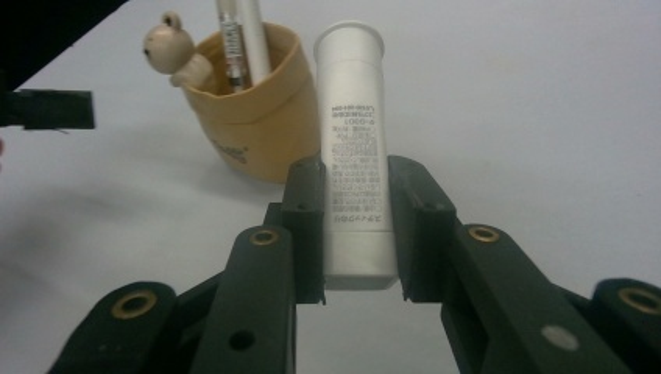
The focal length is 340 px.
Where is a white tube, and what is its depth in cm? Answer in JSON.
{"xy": [359, 237], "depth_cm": 7.9}
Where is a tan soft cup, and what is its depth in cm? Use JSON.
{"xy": [261, 120], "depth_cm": 18.3}
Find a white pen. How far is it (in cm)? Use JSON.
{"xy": [261, 59], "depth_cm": 20.2}
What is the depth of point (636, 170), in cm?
17.6
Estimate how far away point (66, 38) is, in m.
0.527
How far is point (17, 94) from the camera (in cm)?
19.6
